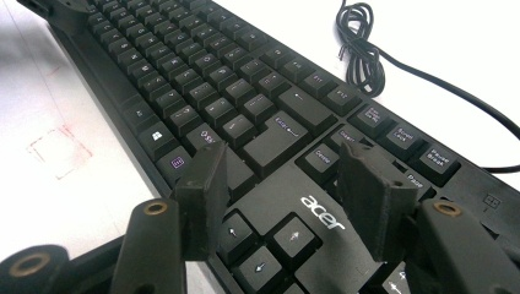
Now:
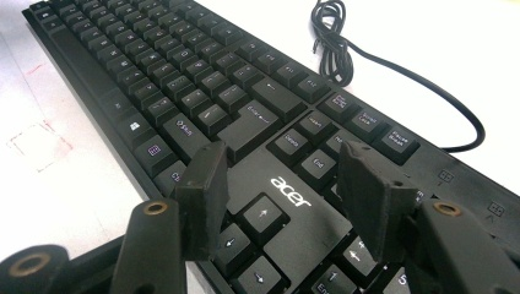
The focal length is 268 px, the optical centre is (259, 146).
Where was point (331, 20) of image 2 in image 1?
[357, 24]
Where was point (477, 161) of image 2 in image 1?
out of view
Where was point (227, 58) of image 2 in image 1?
[252, 64]
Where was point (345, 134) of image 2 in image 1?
[379, 151]
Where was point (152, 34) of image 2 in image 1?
[173, 38]
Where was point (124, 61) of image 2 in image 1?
[145, 66]
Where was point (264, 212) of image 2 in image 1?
[295, 235]
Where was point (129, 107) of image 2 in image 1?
[150, 115]
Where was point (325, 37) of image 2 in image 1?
[352, 43]
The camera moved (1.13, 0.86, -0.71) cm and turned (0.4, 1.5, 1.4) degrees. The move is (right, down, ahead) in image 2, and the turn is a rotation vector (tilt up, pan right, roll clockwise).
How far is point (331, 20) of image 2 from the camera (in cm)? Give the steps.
In image 1: (357, 24)
Lens distortion: small
Without the rotation = (357, 24) rotated by (-0.4, -1.5, -1.4) degrees = (346, 25)
Disparity in x = 346 − 331 = 15 px
Pixels from centre = 346 − 259 = 87 px
Depth = (focal length × move right − pixels from centre × move ahead) / disparity = (268 × 1.13 − 87 × (-0.71)) / 15 = (302.84 − (-61.77)) / 15 = 364.61 / 15 = 24.3 cm
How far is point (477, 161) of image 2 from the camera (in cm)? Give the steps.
In image 1: out of view, so can't triangulate
Depth ≈ 15.5 cm
